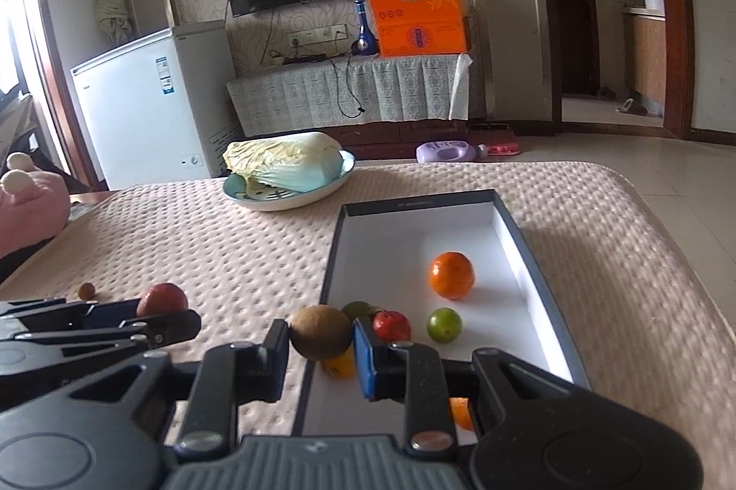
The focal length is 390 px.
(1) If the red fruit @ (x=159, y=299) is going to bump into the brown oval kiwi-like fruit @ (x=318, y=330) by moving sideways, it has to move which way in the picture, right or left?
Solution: Right.
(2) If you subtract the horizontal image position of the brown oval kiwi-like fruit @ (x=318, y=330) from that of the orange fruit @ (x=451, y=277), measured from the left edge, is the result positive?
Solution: Yes.
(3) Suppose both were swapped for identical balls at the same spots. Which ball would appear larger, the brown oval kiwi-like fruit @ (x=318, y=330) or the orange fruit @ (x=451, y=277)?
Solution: The brown oval kiwi-like fruit.
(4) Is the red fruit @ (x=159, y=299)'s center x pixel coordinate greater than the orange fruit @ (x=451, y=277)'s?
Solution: No.
